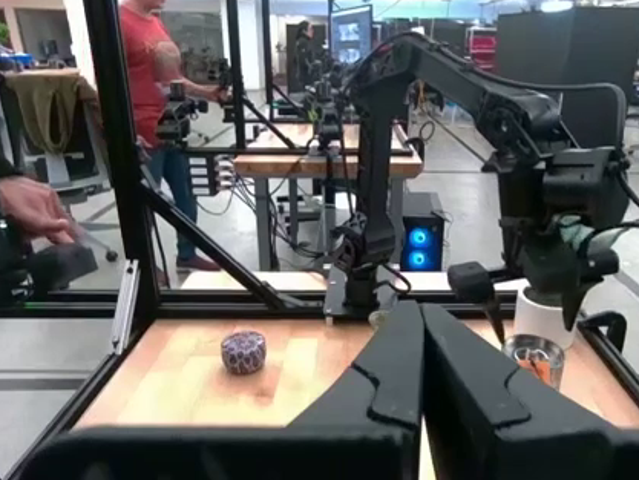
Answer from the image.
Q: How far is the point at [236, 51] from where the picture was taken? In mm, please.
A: The depth is 2152 millimeters.
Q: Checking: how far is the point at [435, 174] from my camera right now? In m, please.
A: I'd estimate 4.976 meters.
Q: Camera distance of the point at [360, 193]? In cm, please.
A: About 76.9 centimeters from the camera.
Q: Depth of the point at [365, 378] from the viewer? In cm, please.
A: Somewhere near 7.1 centimeters.
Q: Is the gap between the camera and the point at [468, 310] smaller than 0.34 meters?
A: No
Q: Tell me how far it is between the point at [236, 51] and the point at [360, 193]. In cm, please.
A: About 161.4 centimeters, straight-line.
